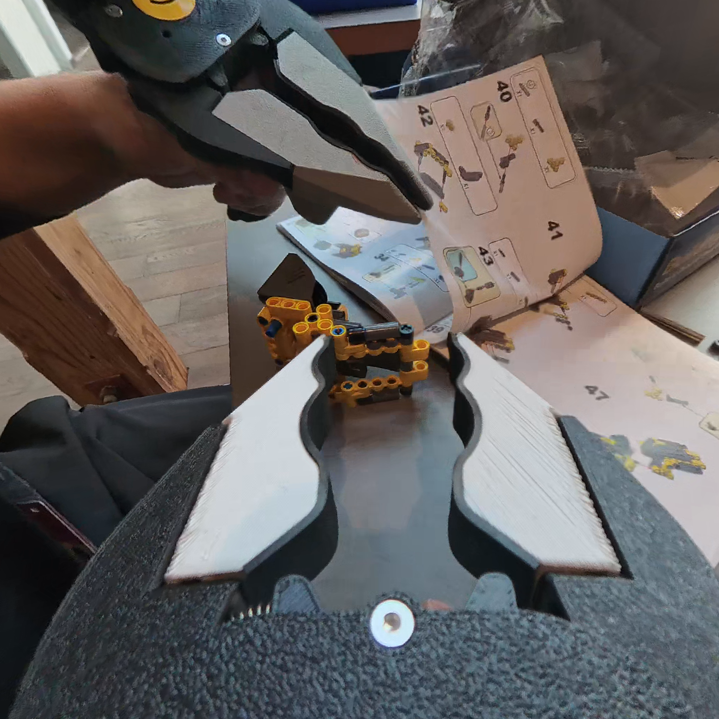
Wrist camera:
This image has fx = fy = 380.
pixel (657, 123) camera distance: 10.3 in.
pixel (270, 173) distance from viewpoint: 7.2 in.
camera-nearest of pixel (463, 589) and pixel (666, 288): Pixel (463, 589).
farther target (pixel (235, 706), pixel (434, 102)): Pixel (434, 102).
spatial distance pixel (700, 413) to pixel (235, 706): 9.7 in.
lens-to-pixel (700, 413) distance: 7.4 in.
